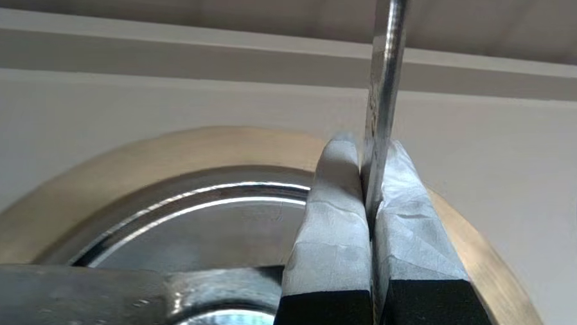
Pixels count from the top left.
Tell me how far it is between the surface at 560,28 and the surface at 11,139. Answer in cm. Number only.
40.8
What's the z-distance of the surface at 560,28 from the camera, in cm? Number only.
33.6
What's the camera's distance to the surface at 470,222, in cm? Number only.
28.1
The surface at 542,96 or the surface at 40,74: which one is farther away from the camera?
surface at 542,96
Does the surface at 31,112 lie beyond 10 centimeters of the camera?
Yes
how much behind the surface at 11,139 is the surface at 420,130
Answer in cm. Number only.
7.8
